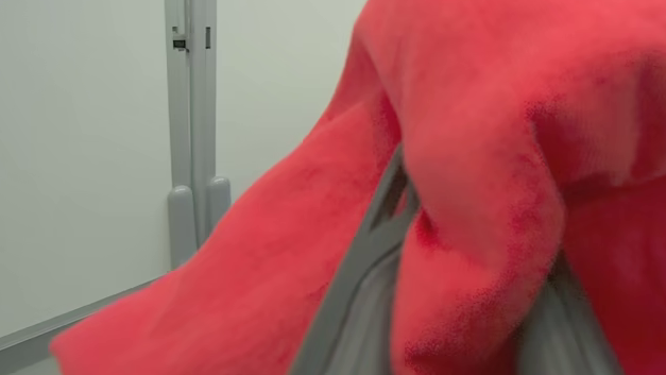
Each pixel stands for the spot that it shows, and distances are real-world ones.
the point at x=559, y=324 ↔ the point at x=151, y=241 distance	92.7 centimetres
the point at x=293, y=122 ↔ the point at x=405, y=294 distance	96.9 centimetres
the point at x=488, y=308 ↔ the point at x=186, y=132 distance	87.7 centimetres
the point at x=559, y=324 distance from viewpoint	6.7 centimetres
